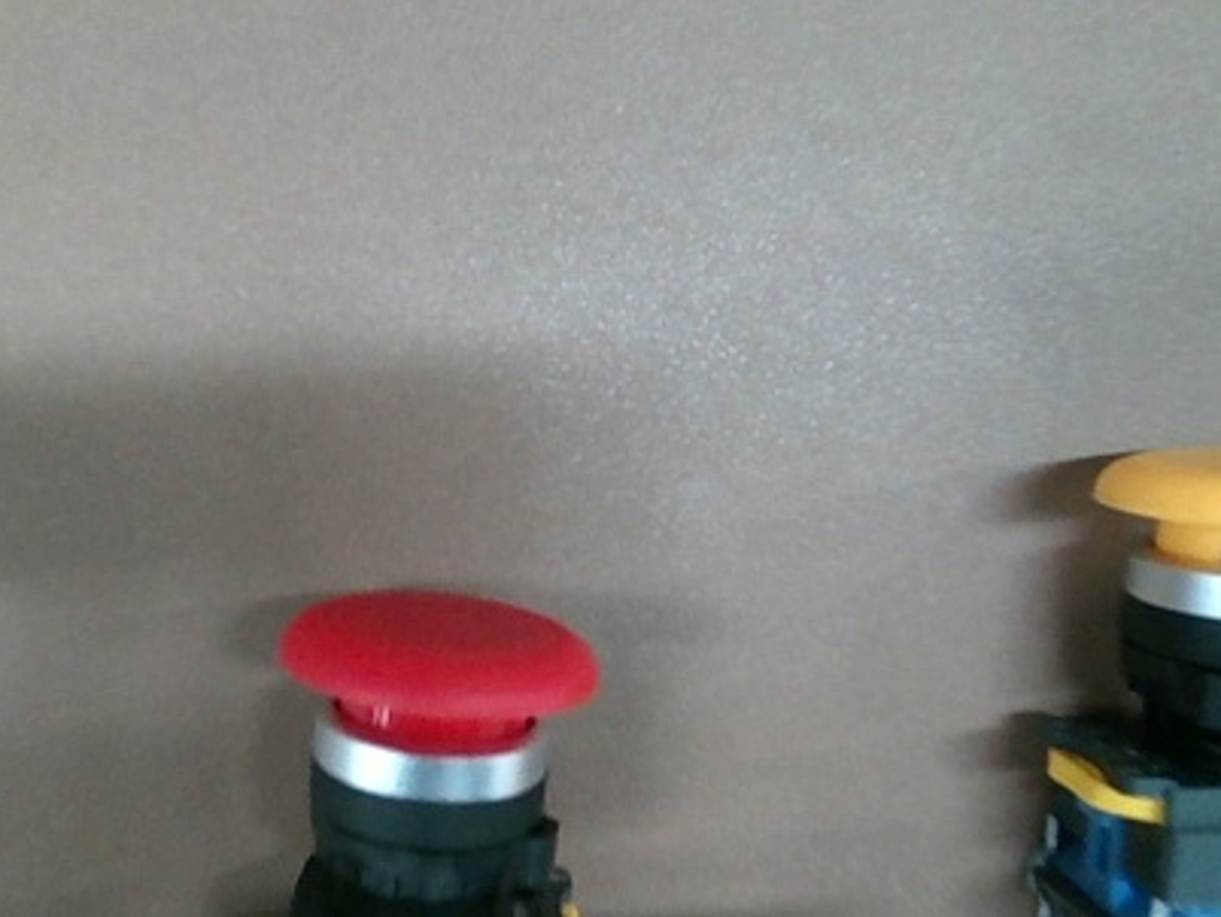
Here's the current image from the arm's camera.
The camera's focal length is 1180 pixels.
The distance from the camera to the red-capped button @ column 420, row 669 is 5 inches.
